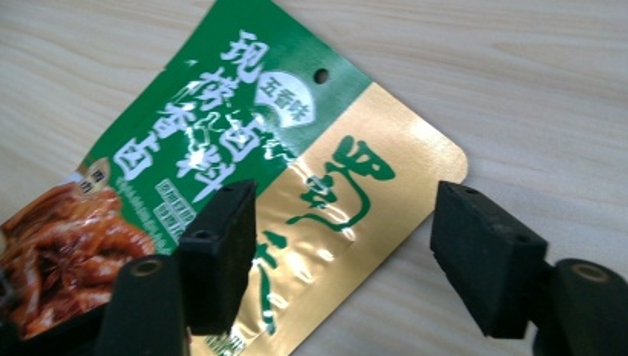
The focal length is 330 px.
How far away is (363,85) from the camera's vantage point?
15.4 cm

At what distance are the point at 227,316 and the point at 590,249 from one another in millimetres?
127

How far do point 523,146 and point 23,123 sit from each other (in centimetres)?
29.2

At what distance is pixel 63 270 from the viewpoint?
6.40 inches

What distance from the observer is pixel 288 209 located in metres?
0.146

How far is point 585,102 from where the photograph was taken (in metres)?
0.134

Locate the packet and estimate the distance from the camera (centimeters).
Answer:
(333,201), 14.3 centimeters

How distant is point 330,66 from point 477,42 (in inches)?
2.71

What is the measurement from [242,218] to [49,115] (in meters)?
0.207

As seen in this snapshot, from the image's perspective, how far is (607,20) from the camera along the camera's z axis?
14.1 cm

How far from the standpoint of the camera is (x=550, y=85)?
13.9 cm

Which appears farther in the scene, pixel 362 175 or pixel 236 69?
pixel 236 69

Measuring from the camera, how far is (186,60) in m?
0.187

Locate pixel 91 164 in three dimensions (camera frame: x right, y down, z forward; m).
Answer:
(-0.127, -0.007, 0.187)

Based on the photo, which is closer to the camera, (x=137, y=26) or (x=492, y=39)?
(x=492, y=39)

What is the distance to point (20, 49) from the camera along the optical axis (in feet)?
0.799

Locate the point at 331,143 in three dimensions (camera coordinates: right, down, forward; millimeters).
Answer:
(8, -16, 150)

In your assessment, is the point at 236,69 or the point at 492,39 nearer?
the point at 492,39
